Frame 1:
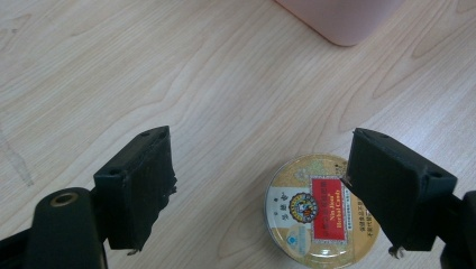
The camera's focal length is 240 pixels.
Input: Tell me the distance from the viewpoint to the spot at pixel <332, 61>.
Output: 0.199 meters
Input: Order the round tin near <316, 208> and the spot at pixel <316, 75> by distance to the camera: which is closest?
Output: the round tin near <316, 208>
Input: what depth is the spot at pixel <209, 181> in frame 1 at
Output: 0.181 meters
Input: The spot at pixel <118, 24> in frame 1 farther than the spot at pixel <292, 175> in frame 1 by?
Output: 0.066 meters
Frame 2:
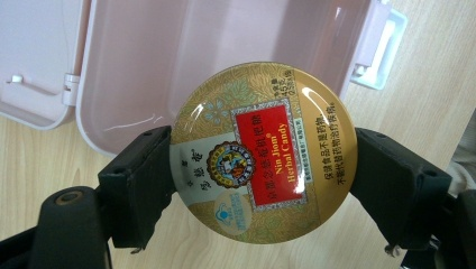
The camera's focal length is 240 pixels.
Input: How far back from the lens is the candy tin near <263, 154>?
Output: 0.088 meters
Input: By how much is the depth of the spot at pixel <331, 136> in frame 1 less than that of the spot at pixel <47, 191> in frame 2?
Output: 0.135 meters
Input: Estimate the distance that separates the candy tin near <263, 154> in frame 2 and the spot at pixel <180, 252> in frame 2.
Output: 0.277 meters
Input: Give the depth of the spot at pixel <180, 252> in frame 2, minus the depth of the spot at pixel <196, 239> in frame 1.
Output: 0.137 meters
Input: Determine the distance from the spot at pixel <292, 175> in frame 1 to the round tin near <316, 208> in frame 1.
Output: 0.025 meters
